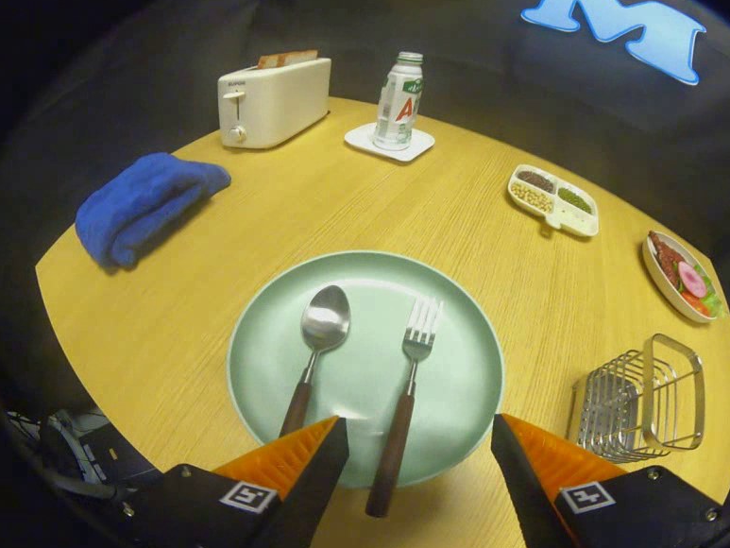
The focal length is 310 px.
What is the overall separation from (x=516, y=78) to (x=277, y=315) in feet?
1.871

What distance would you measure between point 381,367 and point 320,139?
438 mm

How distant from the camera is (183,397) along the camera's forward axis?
19.5cm

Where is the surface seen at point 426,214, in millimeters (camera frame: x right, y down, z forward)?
(69, -81, 350)

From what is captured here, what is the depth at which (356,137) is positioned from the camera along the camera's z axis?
46.9cm

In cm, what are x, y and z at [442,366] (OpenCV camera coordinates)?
(5.6, 7.8, 21.4)

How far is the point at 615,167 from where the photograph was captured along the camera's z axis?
412mm

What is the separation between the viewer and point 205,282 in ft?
0.890

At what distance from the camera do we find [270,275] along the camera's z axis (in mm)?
279

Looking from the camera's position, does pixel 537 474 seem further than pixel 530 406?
No

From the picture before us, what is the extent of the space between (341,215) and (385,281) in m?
0.118

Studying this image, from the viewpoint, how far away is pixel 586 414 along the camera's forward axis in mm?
173

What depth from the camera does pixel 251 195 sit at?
0.367 meters

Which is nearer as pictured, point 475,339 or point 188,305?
point 475,339

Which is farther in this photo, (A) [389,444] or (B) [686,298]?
(B) [686,298]

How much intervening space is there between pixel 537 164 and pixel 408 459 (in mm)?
573

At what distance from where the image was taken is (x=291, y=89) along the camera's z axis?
37.9 centimetres
